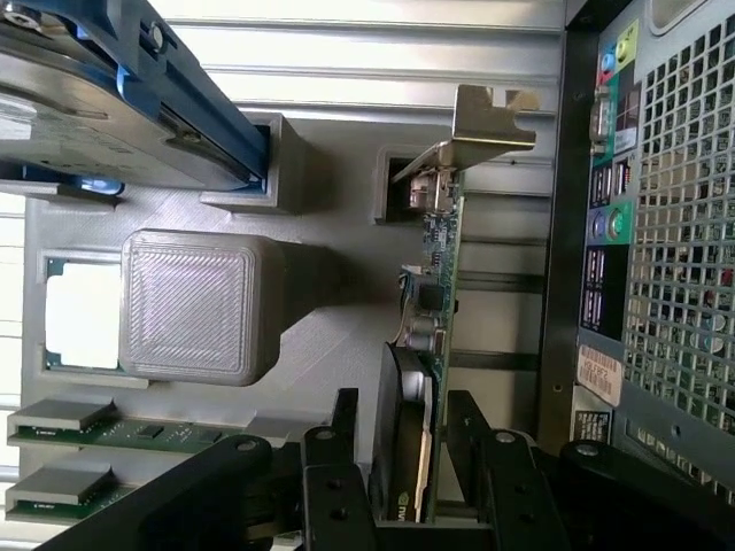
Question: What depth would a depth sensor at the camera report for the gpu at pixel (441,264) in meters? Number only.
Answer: 0.153

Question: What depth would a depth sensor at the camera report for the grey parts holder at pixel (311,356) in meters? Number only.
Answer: 0.227

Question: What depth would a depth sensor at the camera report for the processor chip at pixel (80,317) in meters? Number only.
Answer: 0.216

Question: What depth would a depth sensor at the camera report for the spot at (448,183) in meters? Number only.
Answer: 0.142

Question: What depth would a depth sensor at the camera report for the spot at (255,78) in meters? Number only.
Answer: 0.230

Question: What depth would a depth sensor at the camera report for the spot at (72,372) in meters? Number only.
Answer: 0.221

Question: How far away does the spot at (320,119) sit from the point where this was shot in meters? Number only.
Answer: 0.224

